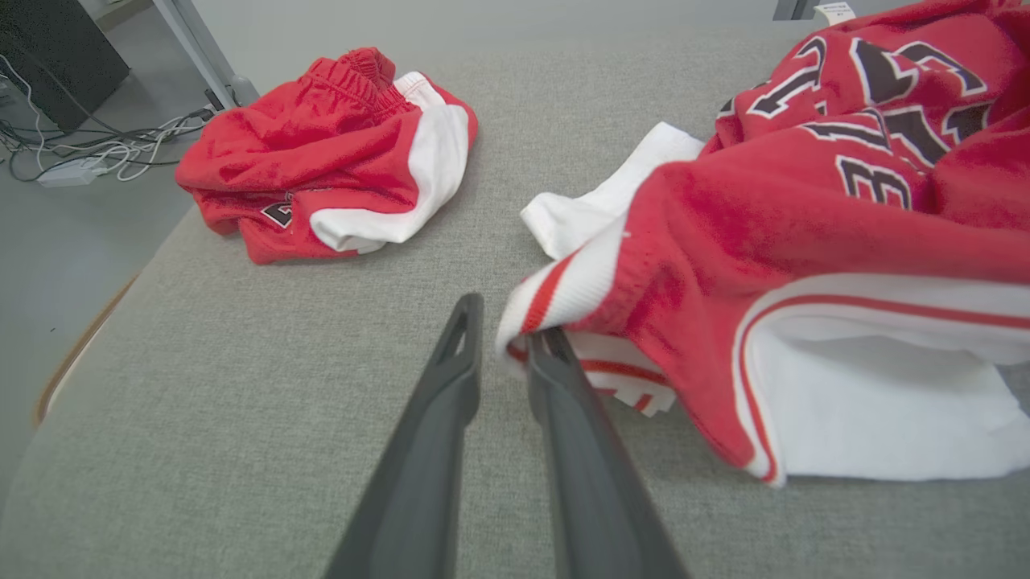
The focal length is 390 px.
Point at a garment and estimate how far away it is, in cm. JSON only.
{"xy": [323, 170], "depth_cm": 21.7}
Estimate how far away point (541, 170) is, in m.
0.239
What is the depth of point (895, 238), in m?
0.102
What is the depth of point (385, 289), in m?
0.204
